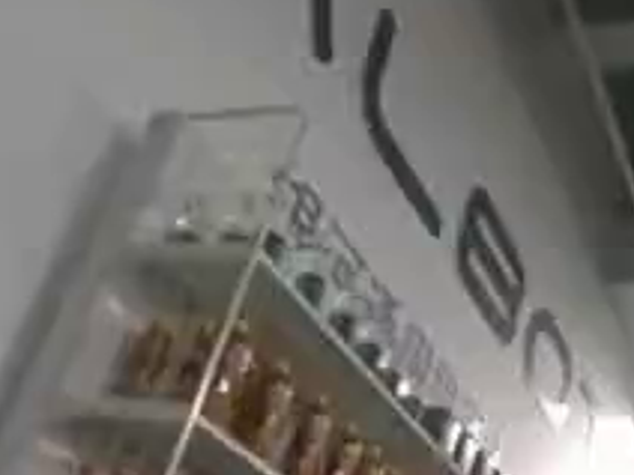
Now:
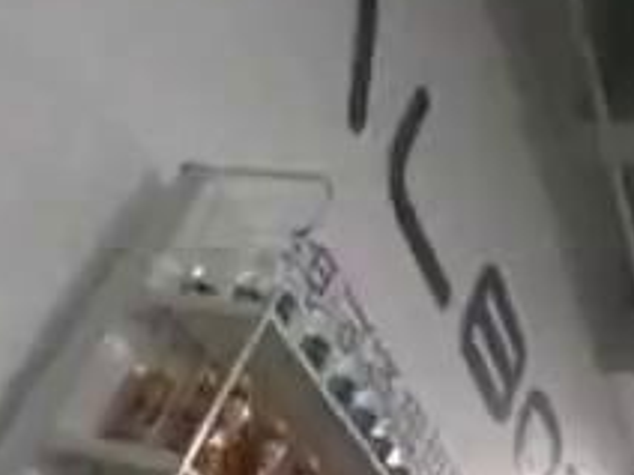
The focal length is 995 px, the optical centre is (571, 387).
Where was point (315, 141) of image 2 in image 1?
[283, 77]
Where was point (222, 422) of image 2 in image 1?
[226, 369]
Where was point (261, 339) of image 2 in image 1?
[252, 281]
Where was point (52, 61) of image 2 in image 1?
[1, 20]
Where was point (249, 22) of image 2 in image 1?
out of view
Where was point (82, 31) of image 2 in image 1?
out of view
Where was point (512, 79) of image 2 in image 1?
out of view
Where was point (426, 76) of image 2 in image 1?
out of view
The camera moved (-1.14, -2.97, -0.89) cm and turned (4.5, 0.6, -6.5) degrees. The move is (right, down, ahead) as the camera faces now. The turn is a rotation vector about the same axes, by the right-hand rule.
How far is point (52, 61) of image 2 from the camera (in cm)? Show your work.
Match in image 1: (1, 20)
Lens distortion: too large to triangulate
Estimated depth ≈ 172.7 cm
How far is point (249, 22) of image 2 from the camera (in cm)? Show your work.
Match in image 1: out of view, so can't triangulate
Estimated depth ≈ 220.8 cm
